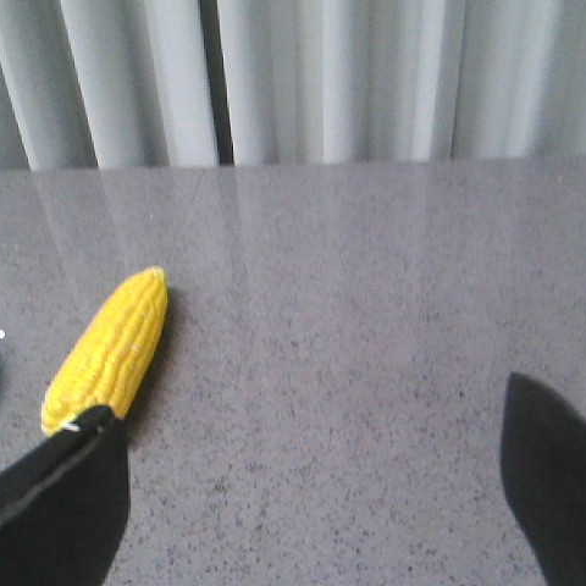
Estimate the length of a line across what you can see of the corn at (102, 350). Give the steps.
Physical size: about 4.7 cm
Opposite edges: (79, 339), (145, 372)
Size in the image = sqrt((145 - 79)^2 + (372 - 339)^2) = 74 px
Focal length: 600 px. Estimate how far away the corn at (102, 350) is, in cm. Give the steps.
Depth = focal length * physical size / size in the image = 600 * 4.7 / 74 = 38.1 cm
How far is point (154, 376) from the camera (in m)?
0.430
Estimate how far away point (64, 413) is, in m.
0.347
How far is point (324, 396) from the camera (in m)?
0.408
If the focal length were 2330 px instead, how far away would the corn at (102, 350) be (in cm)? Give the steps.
Depth = focal length * physical size / size in the image = 2330 * 4.7 / 74 = 148.0 cm
